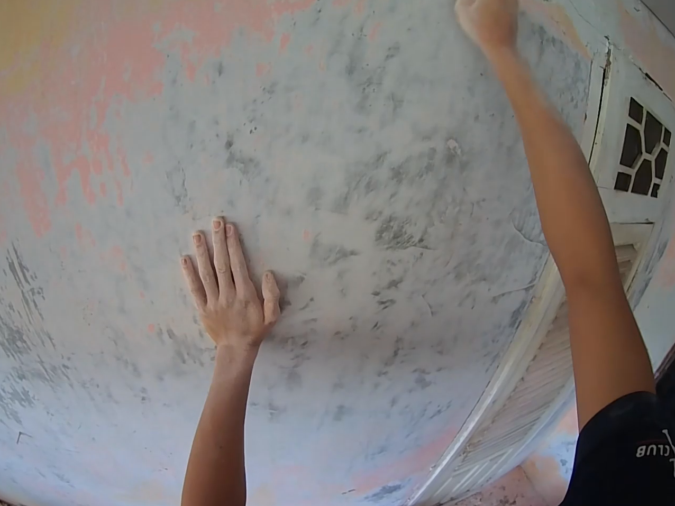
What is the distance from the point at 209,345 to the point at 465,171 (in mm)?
431

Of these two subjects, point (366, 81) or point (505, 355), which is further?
point (505, 355)

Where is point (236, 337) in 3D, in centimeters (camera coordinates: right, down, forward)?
(-12.7, 10.7, 38.6)

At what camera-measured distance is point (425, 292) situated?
492 mm

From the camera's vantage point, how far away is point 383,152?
0.365m

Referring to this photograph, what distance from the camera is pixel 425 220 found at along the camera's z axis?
0.427 m

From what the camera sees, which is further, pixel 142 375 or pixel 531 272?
pixel 531 272

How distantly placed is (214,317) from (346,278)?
180 millimetres

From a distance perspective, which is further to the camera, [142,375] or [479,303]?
[479,303]

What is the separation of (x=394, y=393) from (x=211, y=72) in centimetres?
62.7

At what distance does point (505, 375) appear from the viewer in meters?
0.724

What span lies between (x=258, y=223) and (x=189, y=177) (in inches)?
3.79

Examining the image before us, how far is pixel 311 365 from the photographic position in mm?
503

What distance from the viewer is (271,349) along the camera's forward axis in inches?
18.06

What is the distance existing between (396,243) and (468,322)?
25.8 cm

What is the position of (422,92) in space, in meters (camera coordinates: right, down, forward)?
(0.099, -0.190, 0.340)

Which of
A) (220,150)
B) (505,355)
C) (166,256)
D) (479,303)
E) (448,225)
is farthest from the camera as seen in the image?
(505,355)

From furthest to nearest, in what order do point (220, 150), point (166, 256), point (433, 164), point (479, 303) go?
point (479, 303), point (433, 164), point (166, 256), point (220, 150)

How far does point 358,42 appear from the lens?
29.3 centimetres

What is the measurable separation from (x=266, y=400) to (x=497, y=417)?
2.658 ft

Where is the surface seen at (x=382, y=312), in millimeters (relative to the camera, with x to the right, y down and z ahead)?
(68, 91, 486)

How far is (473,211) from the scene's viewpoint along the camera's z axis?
0.444 m

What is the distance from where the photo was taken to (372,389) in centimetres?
58.1
